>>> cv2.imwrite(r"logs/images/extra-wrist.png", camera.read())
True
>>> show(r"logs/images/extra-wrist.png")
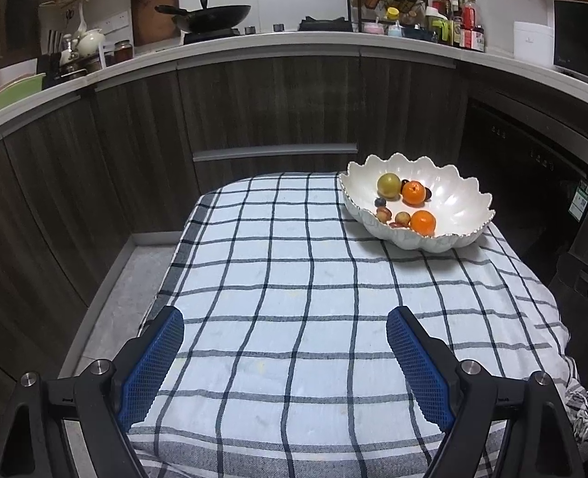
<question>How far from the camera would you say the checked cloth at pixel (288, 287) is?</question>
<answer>Approx. 37.9cm</answer>
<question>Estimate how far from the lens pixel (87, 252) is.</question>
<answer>Approx. 82.6cm</answer>
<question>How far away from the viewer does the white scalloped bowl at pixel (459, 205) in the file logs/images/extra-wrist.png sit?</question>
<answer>Approx. 48.3cm</answer>
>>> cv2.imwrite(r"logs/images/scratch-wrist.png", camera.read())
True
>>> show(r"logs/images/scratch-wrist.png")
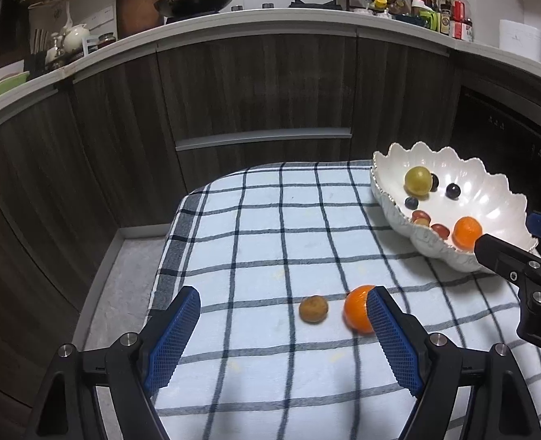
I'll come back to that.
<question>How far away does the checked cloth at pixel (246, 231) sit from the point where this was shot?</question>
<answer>Approx. 32.8cm</answer>
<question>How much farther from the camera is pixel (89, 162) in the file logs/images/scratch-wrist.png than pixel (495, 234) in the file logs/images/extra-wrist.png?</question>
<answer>32.0cm</answer>
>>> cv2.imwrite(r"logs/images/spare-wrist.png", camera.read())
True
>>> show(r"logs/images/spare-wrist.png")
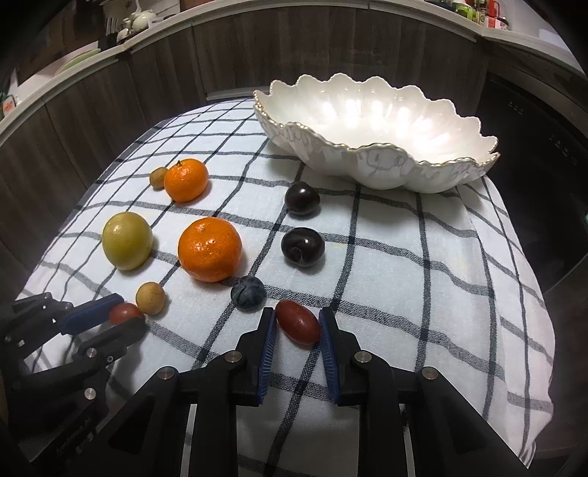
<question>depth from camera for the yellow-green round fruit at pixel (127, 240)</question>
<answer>Approx. 13.6cm</answer>
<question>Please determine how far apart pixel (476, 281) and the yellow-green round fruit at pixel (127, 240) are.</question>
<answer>Approx. 26.4cm</answer>
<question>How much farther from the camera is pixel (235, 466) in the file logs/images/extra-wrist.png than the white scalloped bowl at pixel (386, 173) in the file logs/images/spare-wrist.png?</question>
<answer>5.0cm</answer>
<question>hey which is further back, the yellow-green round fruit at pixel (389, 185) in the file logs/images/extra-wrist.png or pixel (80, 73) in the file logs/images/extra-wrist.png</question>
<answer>Pixel (80, 73) in the file logs/images/extra-wrist.png</answer>
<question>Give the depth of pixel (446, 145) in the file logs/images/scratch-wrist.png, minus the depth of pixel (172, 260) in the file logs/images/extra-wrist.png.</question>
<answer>33.0cm</answer>
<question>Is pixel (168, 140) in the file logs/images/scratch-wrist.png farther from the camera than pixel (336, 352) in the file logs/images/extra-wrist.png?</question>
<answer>Yes</answer>
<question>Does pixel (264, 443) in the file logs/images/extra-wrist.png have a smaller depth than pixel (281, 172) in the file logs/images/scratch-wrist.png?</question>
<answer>Yes</answer>
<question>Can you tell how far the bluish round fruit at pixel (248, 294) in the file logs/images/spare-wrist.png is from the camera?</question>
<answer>Approx. 13.1cm</answer>
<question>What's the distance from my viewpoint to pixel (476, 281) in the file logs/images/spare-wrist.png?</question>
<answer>Approx. 12.9cm</answer>
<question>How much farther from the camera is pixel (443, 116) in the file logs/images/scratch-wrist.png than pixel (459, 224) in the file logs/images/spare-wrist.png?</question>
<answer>53.8cm</answer>
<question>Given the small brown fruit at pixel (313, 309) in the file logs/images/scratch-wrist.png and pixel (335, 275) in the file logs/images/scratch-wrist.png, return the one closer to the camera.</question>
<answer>The small brown fruit at pixel (313, 309) in the file logs/images/scratch-wrist.png</answer>
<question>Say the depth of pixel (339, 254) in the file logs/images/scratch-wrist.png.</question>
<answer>Approx. 29.0cm</answer>
